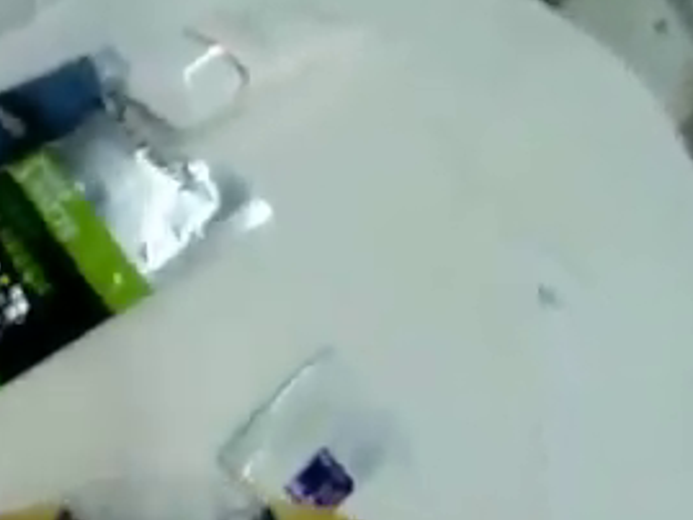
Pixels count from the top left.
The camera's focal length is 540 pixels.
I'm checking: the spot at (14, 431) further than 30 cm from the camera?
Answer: no
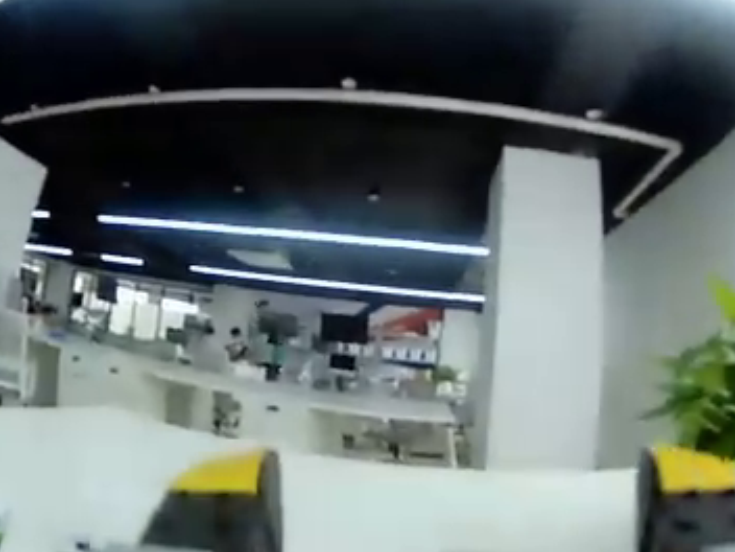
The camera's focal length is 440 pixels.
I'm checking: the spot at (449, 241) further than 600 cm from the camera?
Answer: no
